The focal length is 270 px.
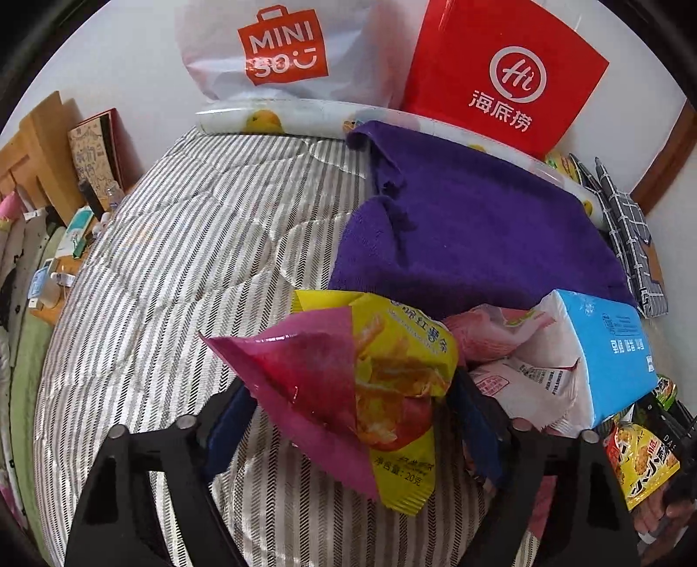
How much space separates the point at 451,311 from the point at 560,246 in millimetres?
233

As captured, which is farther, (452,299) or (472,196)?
(472,196)

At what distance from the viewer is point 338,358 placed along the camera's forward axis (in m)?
0.081

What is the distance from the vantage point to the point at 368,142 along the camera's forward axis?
213mm

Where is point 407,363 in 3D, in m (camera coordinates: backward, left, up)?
(-0.086, -0.017, -0.022)

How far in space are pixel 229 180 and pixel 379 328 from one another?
0.673ft

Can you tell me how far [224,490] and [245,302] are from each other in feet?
0.354

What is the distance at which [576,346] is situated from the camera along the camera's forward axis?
0.109m

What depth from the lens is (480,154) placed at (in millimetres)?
261

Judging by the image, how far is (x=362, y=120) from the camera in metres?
0.241

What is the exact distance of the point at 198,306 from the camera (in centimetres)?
14.3

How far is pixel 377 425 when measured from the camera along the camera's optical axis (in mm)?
83

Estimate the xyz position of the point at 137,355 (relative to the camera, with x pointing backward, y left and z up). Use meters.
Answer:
(-0.118, 0.130, -0.035)

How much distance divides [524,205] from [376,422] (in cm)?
31.9

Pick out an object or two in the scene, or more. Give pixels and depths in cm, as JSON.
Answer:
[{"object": "striped bed", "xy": [183, 270], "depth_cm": 15.3}, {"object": "purple towel", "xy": [479, 235], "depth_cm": 22.0}]

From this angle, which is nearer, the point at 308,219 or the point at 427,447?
the point at 427,447

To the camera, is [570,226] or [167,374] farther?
[570,226]

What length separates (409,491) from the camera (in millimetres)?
81
